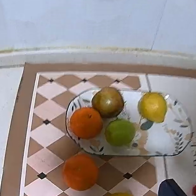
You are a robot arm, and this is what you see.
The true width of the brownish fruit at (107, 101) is six centimetres.
